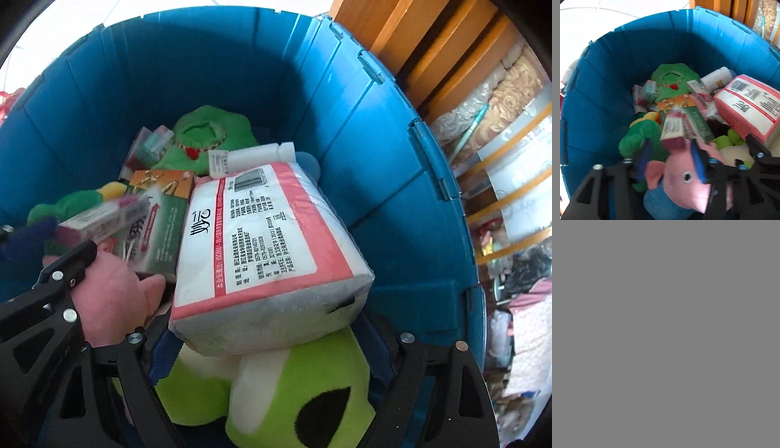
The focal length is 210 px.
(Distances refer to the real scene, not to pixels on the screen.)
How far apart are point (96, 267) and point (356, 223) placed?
0.696 ft

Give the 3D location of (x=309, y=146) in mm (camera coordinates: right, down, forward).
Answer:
(53, -126, 279)

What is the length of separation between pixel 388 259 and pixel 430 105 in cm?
67.1

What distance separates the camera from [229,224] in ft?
0.354

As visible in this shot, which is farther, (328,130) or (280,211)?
(328,130)

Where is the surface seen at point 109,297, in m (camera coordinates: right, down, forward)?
(-0.095, 0.036, 0.094)

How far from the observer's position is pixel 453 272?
0.091 meters

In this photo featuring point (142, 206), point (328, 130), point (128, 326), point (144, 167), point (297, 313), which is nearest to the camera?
point (297, 313)

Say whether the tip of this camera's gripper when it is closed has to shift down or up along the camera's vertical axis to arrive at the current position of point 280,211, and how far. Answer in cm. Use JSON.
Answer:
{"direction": "up", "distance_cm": 4.8}

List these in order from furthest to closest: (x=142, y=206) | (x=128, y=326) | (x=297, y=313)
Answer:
1. (x=142, y=206)
2. (x=128, y=326)
3. (x=297, y=313)

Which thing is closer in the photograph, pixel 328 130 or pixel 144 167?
pixel 328 130

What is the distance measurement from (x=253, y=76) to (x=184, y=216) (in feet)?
1.052

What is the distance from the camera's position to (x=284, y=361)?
0.089m

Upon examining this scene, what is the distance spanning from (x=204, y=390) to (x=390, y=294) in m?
0.146

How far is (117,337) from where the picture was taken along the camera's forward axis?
8.8 centimetres

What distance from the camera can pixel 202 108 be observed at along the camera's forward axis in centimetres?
37.2

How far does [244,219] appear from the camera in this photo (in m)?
0.107

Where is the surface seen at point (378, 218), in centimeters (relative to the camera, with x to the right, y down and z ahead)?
(8.8, -1.4, 15.9)

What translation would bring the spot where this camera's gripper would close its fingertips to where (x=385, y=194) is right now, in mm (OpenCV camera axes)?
(90, -69, 22)

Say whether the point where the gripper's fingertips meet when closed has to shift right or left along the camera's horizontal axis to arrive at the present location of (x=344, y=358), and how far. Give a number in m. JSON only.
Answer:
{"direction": "right", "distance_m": 0.035}

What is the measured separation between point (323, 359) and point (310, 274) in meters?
0.048

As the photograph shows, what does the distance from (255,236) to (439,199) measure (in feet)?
0.383

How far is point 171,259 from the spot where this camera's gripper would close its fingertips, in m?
0.100

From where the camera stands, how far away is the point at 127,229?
0.171 m

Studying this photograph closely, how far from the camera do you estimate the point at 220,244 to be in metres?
0.099

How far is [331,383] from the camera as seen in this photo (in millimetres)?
79

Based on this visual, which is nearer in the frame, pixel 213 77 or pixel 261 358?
pixel 261 358
